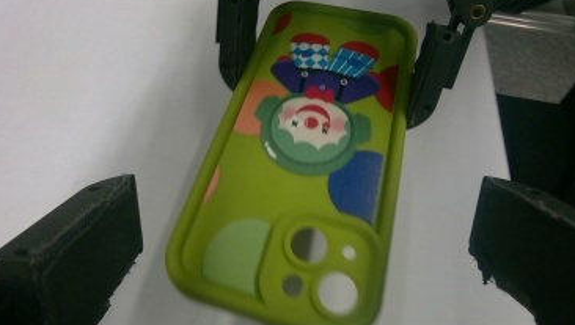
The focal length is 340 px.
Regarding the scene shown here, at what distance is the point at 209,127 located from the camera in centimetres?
21.8

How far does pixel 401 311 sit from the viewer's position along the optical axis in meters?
0.177

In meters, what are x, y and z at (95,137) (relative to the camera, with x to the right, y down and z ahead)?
(-0.120, -0.016, 0.208)

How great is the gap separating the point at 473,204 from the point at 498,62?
114.6 cm

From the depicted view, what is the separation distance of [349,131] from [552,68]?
1.335 m

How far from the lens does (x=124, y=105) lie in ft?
0.724

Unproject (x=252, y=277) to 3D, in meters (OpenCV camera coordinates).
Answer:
(-0.012, 0.039, 0.115)

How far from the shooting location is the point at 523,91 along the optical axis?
1.081m

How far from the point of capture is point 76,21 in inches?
9.95

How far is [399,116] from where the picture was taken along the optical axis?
5.73 inches

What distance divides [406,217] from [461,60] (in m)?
0.097

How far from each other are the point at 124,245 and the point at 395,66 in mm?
136

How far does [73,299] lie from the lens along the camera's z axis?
0.060 metres

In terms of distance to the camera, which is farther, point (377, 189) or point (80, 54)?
point (80, 54)

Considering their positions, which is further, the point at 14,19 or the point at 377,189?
the point at 14,19

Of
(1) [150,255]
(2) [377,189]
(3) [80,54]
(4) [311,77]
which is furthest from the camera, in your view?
(3) [80,54]

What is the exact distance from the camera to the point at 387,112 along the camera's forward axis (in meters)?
0.148

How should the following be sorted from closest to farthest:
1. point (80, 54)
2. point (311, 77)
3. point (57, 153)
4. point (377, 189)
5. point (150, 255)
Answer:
point (377, 189), point (311, 77), point (150, 255), point (57, 153), point (80, 54)

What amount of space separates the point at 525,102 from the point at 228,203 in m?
0.367

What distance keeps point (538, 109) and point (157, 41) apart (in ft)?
1.226

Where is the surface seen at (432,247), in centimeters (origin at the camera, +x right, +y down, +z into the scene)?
(8.2, 4.8, 19.4)

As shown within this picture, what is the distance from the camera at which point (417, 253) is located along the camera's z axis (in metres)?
0.192

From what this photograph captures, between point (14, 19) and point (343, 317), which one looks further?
point (14, 19)
